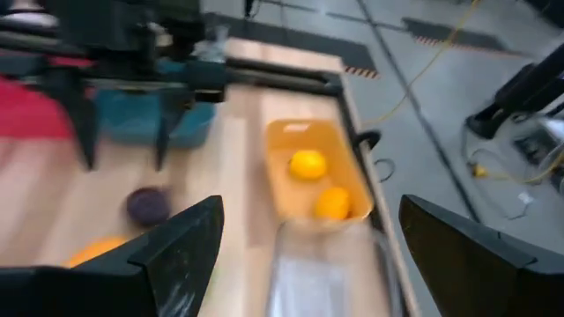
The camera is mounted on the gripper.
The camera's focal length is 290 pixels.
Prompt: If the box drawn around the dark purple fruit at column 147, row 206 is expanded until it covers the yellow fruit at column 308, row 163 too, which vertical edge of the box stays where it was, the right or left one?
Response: Left

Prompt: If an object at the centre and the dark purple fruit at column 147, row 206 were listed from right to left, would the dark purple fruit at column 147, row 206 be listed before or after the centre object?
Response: After

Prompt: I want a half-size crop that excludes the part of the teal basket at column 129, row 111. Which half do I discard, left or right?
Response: Left

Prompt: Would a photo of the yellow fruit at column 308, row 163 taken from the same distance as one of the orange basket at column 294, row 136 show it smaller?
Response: Yes

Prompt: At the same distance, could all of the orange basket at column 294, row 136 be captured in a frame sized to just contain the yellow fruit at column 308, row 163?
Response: No

